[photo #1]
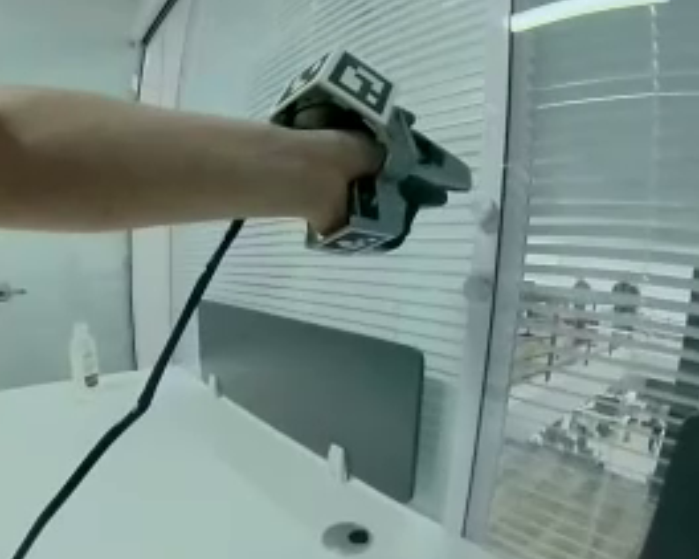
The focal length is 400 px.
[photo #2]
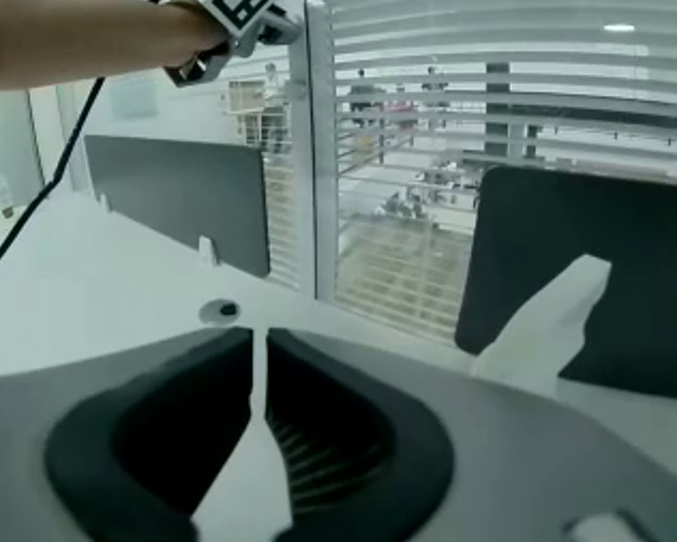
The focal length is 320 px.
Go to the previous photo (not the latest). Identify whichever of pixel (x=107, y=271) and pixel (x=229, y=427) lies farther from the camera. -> Pixel (x=107, y=271)
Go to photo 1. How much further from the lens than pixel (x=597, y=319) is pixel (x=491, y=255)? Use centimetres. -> 9.5 centimetres
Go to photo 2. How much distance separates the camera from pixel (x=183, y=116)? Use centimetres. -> 54.2 centimetres
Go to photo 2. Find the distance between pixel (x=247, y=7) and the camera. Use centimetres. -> 21.7 centimetres
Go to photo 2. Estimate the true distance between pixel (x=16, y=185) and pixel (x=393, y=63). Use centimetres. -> 262.1 centimetres
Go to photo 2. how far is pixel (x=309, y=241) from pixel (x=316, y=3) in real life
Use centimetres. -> 34.6 centimetres
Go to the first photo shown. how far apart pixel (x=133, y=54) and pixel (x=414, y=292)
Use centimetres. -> 284.0 centimetres
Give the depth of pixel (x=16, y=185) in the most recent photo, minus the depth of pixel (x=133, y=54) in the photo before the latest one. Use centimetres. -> -90.0 centimetres
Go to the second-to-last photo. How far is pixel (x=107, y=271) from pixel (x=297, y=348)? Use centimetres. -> 207.4 centimetres
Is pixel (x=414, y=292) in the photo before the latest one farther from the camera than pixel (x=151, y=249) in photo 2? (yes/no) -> No
